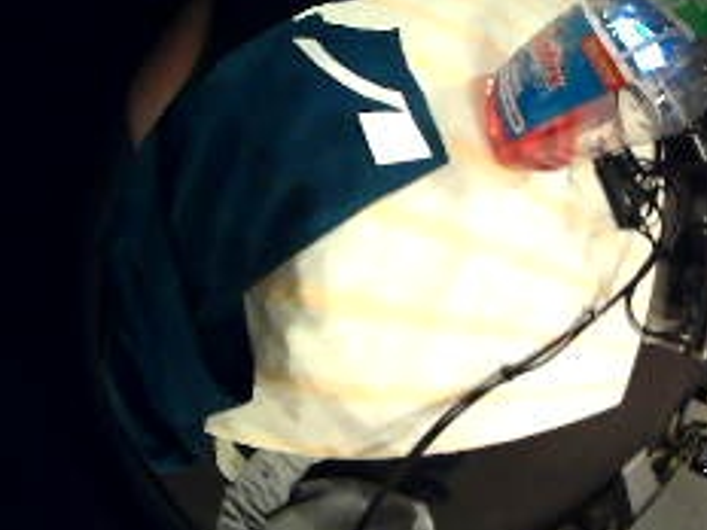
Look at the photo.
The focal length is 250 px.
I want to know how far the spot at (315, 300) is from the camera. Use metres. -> 0.179
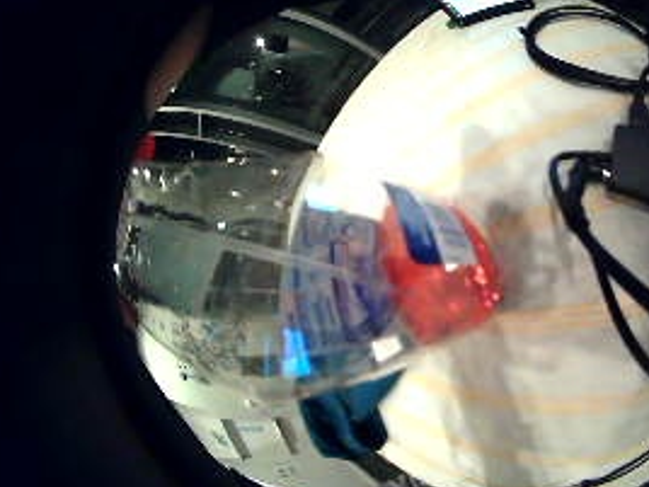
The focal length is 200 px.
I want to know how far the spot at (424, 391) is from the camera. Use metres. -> 0.147
